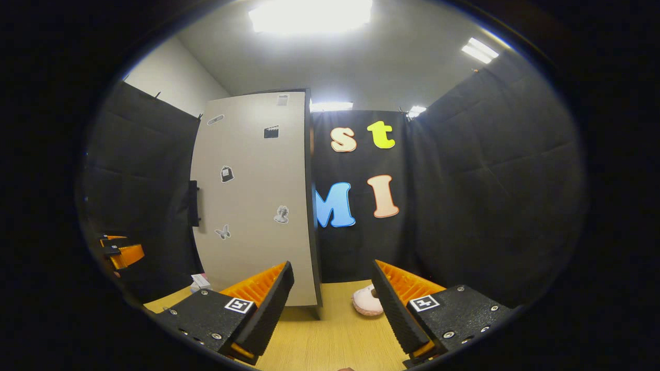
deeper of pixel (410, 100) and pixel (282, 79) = Pixel (410, 100)
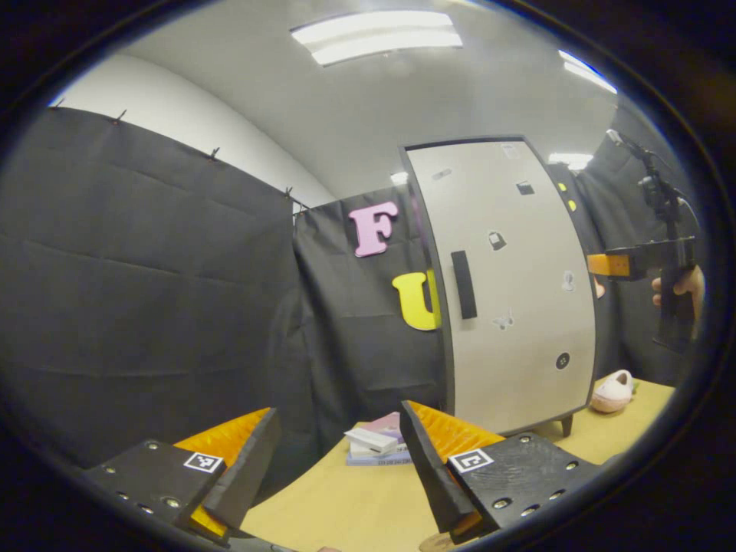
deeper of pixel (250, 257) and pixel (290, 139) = Pixel (290, 139)
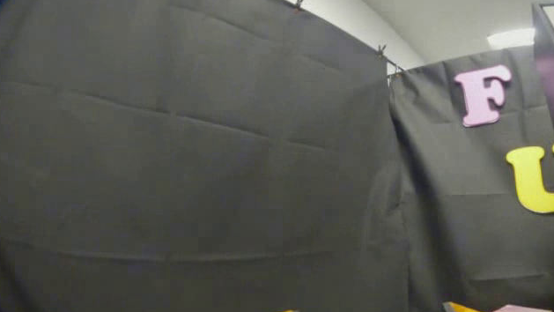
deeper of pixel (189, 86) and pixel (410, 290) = Pixel (410, 290)
